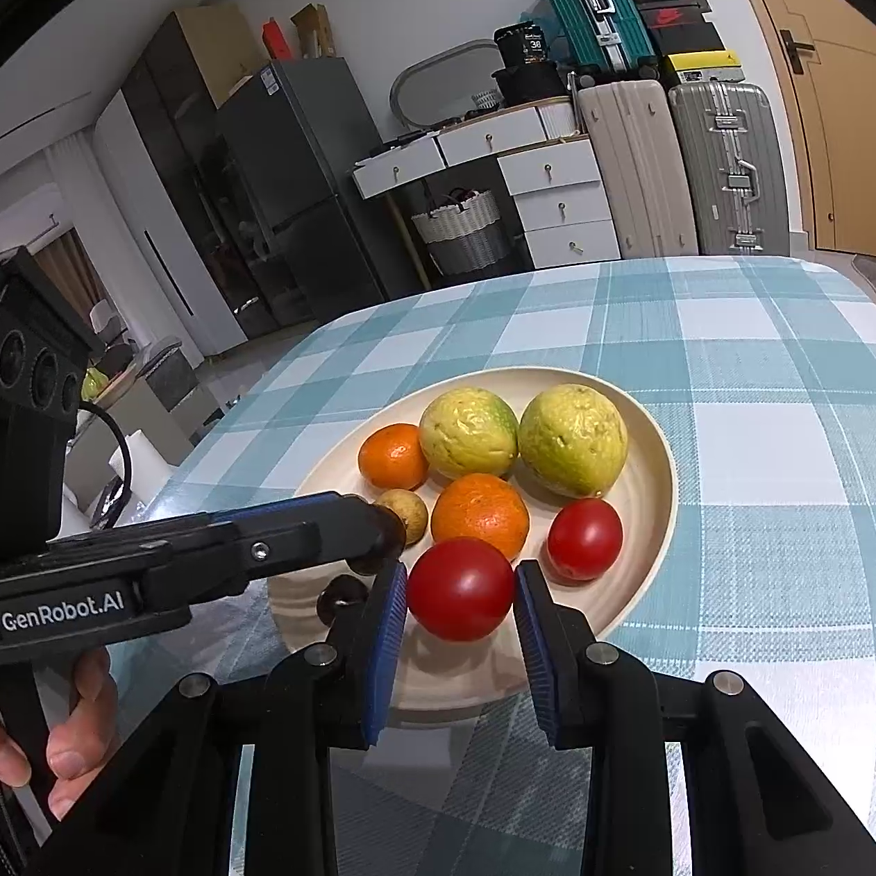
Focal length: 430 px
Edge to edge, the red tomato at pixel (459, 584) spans 2.9 cm.
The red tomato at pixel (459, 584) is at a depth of 11.4 cm.
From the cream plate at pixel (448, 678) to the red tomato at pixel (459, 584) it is 6.0 cm.
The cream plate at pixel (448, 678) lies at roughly 14.9 cm from the camera.
